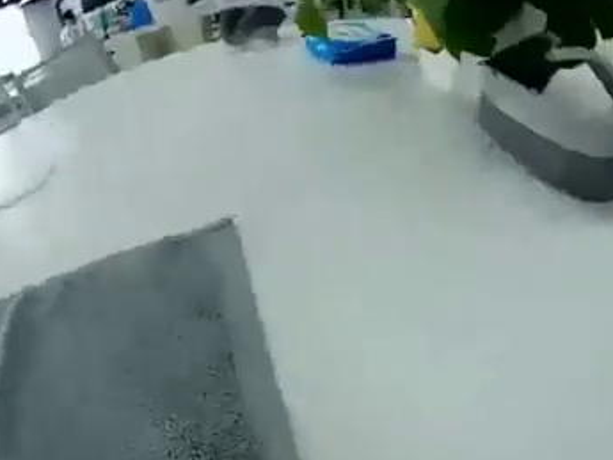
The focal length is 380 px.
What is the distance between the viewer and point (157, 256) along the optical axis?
16.8 centimetres

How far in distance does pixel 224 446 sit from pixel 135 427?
0.031 meters

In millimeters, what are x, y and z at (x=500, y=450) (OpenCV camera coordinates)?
(66, 68, 96)

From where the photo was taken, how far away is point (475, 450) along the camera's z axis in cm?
9.8

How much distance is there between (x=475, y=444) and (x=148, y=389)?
11.2 cm

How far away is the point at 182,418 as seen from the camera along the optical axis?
104 millimetres

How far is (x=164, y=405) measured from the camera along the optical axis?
0.107m

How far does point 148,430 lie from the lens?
0.327ft

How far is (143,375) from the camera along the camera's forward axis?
114mm

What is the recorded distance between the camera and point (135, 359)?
11.9cm

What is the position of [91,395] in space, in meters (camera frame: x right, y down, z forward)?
(-0.076, 0.055, 0.107)

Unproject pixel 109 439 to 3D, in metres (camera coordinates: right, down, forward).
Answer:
(-0.065, 0.066, 0.096)

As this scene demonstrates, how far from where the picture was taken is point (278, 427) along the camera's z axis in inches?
4.19

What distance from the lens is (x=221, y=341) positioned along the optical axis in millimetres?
128
